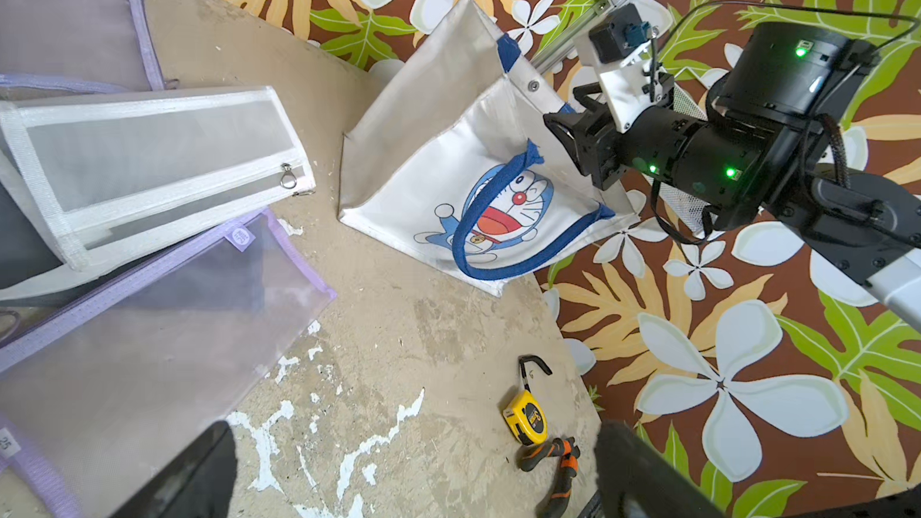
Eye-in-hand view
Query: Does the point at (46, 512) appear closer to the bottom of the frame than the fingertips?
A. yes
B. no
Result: A
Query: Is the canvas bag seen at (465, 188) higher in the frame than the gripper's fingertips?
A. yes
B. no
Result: A
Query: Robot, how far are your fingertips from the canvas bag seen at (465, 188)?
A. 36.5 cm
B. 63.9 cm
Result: A
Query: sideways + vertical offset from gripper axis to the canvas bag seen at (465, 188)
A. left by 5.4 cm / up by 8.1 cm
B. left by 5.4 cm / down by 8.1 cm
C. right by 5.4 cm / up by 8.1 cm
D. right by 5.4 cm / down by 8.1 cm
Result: D
